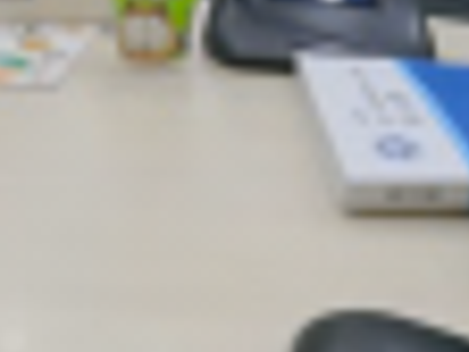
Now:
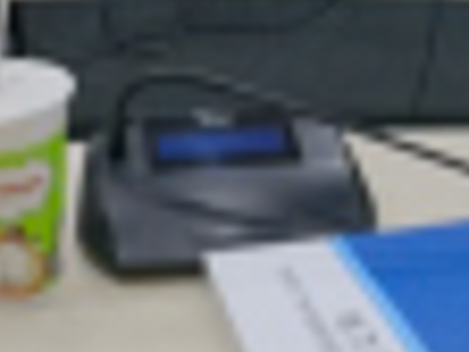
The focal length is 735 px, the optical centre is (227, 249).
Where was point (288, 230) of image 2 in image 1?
[364, 49]
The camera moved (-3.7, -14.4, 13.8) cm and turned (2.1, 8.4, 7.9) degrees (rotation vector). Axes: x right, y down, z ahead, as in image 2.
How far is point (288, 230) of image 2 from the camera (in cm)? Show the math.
Same point in image 1: (364, 49)
Lens distortion: too large to triangulate
Depth ≈ 49.2 cm
